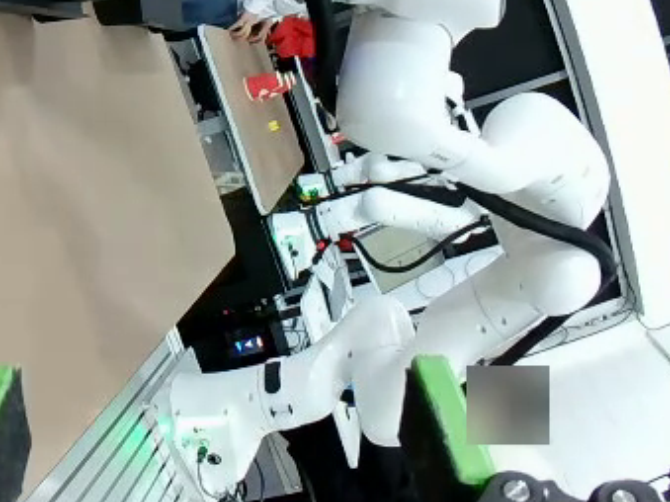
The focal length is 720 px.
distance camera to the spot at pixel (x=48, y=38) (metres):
0.717
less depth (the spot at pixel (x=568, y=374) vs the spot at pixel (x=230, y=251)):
spot at pixel (x=230, y=251)
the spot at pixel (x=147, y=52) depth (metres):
1.046
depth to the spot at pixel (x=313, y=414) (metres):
1.074
